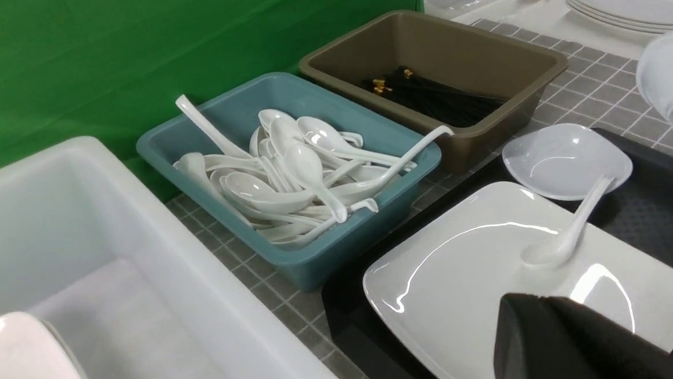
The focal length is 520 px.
<question>How far into the scene is the point at (539, 89), counting from the camera? (in meters) Just the number.</question>
<answer>0.631</answer>
<question>Distance, the point at (126, 310) to the point at (539, 89)? (in meters) Just the number.</question>
<answer>0.530</answer>
<question>Quick one: the point at (319, 101) nearer the lens than the point at (310, 169)? (Y/N)</question>
<answer>N</answer>
<question>Assess if the point at (598, 59) is at a larger distance from the camera than the point at (126, 310). (Y/N)</question>
<answer>Y</answer>
<question>Tell me if the point at (61, 68) is beyond 0.2 metres from the camera. (Y/N)</question>
<answer>Y</answer>
